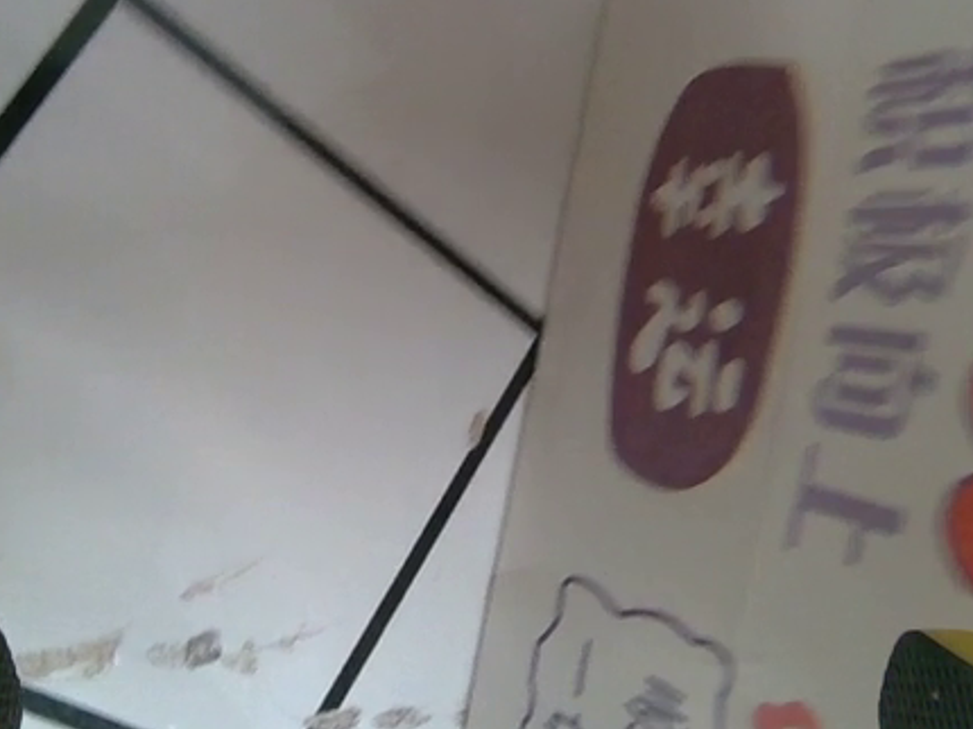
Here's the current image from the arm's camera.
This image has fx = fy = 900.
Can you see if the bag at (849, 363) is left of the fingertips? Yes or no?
no
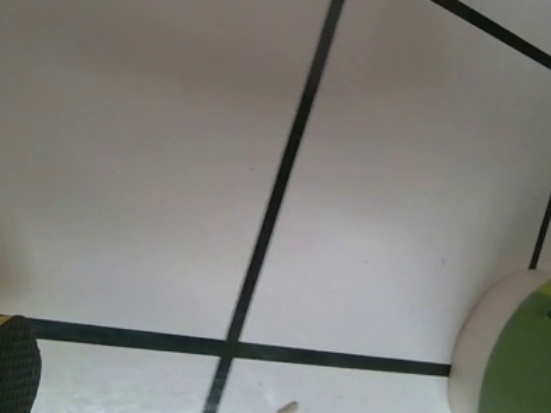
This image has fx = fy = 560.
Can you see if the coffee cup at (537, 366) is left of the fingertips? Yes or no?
no
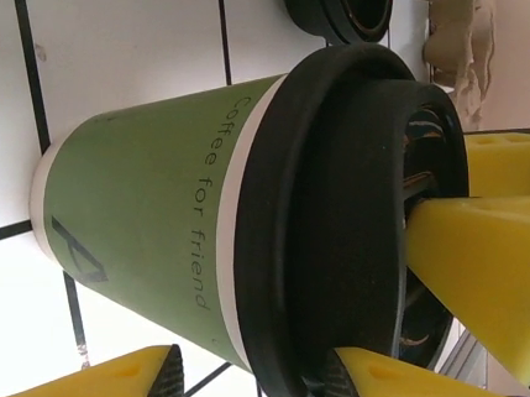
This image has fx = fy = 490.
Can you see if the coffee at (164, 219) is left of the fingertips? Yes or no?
yes
